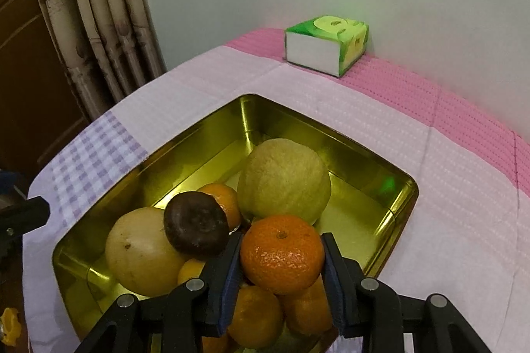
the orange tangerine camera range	9.0 cm
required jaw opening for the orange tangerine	3.5 cm
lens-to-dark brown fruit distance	12.5 cm
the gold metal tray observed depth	17.0 cm
